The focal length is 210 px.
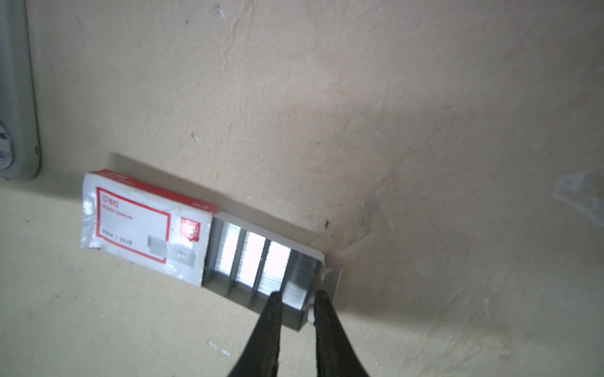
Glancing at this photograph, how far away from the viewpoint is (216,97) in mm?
99

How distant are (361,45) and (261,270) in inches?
4.11

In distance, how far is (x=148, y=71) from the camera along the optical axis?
104mm

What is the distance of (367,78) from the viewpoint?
0.085m

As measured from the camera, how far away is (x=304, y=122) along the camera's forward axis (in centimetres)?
9.3

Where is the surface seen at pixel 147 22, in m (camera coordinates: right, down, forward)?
(-0.070, -0.072, 0.099)

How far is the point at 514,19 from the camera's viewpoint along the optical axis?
7.3 centimetres

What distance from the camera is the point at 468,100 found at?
0.080 metres

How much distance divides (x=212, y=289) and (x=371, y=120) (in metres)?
0.110

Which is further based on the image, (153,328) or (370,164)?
(153,328)

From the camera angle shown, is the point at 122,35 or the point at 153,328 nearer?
the point at 122,35

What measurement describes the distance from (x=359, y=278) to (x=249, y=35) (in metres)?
0.114

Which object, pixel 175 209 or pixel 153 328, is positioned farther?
pixel 153 328

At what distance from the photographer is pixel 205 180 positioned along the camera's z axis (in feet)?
0.357

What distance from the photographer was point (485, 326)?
94 mm

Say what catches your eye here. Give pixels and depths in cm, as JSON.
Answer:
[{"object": "red-and-white staple box", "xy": [141, 222], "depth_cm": 10.6}]

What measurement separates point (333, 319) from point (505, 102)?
0.097 m

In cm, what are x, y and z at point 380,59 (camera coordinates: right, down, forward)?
(3.2, -4.7, 8.3)
